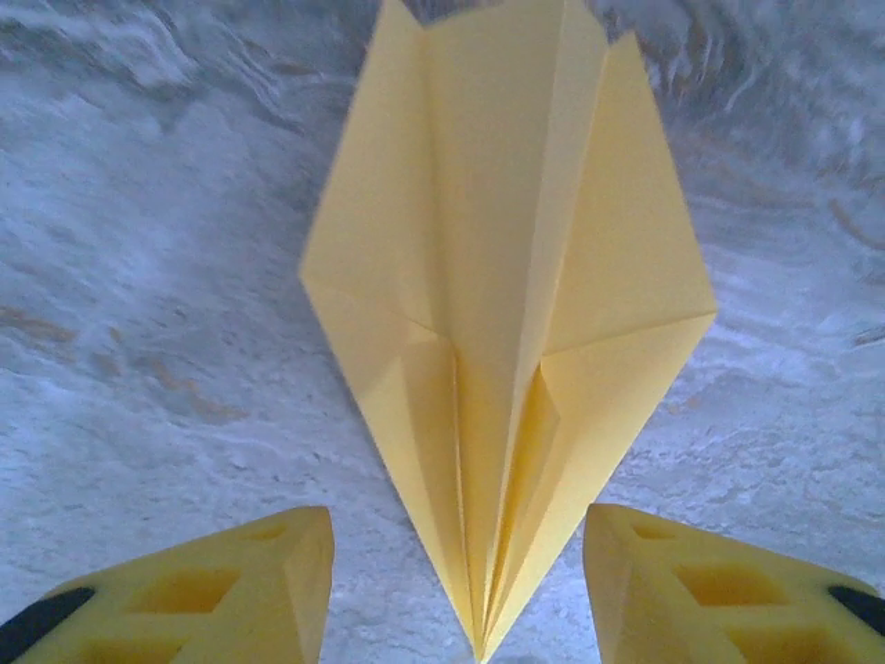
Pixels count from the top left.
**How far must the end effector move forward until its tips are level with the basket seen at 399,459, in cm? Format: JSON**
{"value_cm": null}

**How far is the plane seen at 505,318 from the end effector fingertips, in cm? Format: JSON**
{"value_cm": 7.2}

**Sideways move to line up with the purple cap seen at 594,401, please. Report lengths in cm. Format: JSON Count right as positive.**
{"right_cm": null}

